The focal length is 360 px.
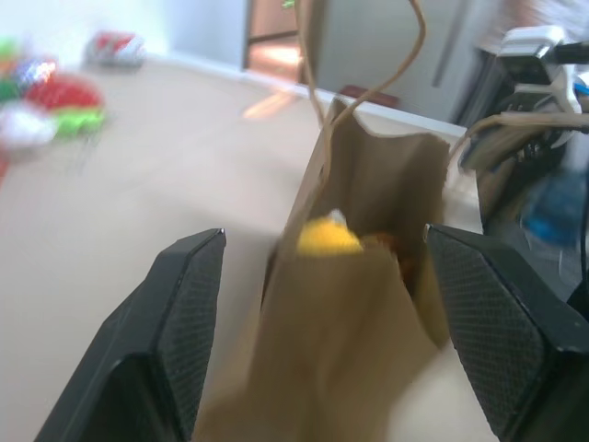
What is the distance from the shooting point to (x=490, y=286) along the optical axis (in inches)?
2.73

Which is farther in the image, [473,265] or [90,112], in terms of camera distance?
[90,112]

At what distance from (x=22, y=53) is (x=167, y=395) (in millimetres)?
762

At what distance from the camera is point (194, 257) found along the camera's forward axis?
0.253ft

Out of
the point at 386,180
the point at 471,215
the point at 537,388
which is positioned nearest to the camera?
the point at 537,388

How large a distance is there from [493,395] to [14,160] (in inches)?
19.73

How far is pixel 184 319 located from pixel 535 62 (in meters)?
0.349

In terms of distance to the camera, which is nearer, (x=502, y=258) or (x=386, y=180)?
(x=502, y=258)

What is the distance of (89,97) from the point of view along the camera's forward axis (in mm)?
500

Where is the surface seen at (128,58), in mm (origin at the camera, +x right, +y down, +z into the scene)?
(-334, -327, 721)

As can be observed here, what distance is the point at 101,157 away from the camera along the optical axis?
1.486 ft

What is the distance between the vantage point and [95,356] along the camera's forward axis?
0.190 feet

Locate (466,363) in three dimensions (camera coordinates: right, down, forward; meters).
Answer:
(0.038, 0.032, 0.080)

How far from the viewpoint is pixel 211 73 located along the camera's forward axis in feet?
2.815

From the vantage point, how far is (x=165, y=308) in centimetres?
6.2

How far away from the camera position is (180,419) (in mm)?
64

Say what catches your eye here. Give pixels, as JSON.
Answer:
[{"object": "yellow toy", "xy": [328, 238]}]
